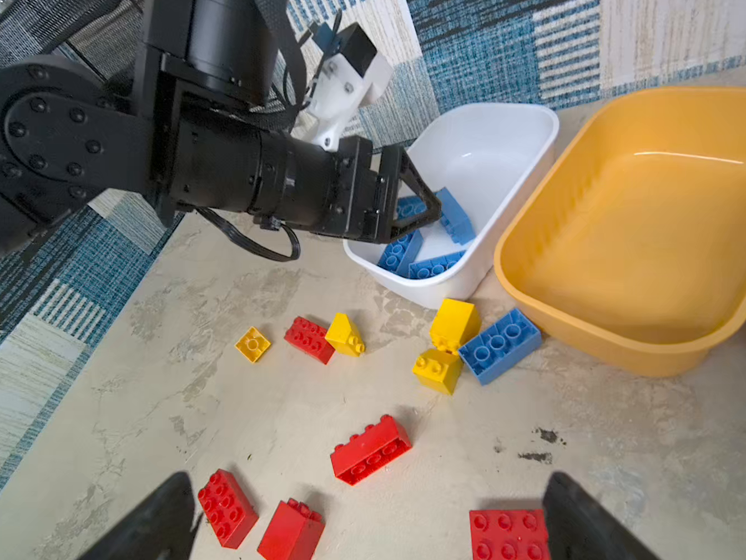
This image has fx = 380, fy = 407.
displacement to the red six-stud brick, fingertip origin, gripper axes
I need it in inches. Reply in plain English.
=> In gripper coordinates, the offset from the fingertips to the red six-stud brick is 3.7 inches to the right, 6.5 inches down and 3.5 inches forward.
